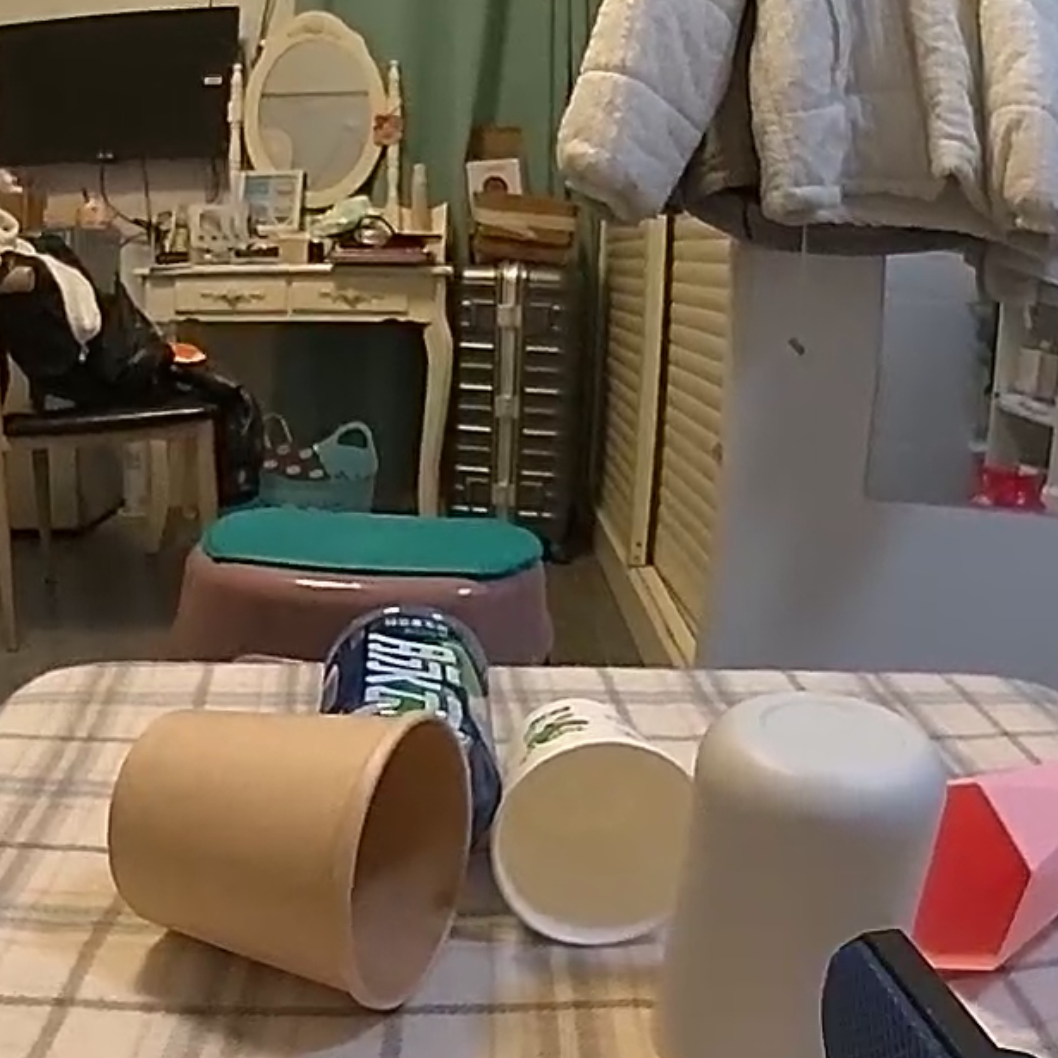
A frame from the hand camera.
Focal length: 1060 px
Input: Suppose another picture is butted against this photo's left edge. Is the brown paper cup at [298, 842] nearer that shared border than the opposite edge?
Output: Yes.
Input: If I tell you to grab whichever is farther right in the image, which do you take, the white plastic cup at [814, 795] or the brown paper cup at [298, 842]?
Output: The white plastic cup.
